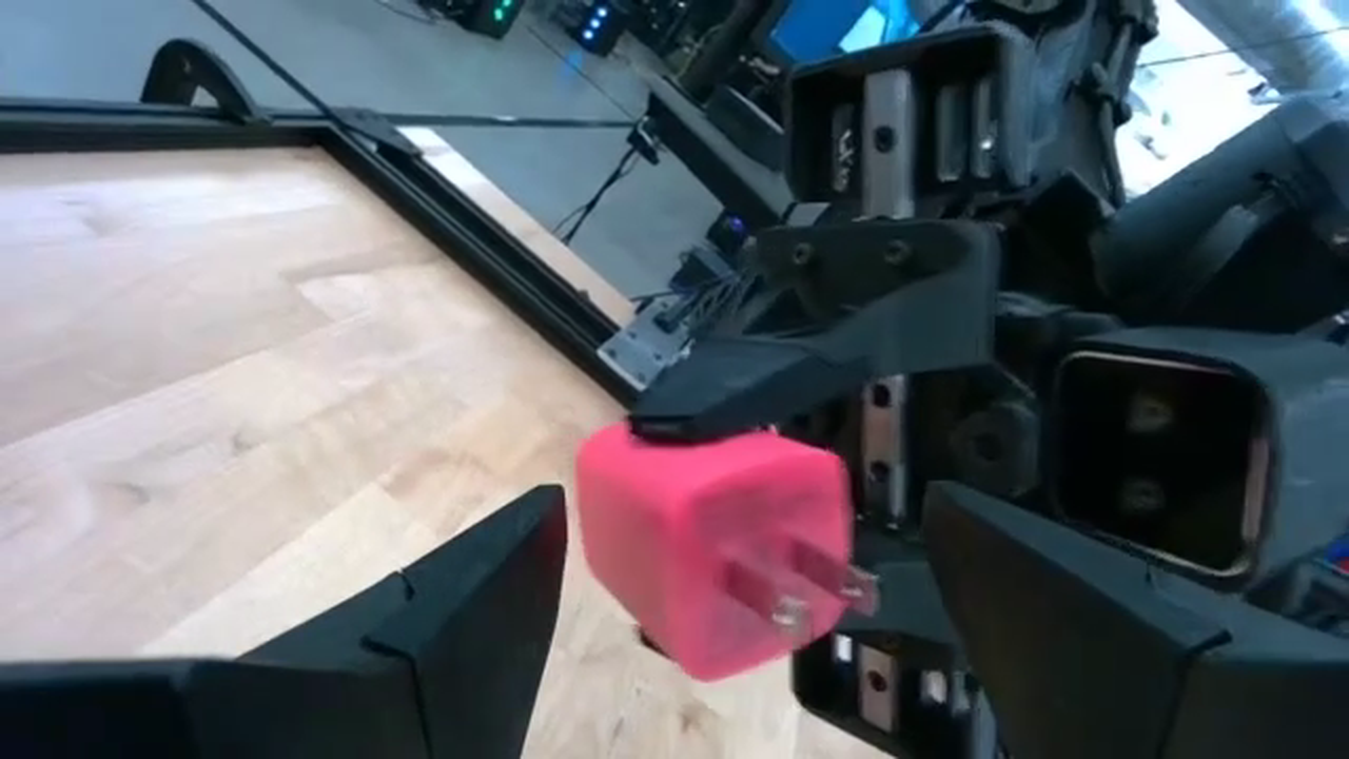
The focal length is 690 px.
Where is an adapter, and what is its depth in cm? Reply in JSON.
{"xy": [713, 542], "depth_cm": 10.5}
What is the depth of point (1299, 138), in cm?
16.9
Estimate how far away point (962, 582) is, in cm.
9.4
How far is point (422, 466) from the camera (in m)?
0.38
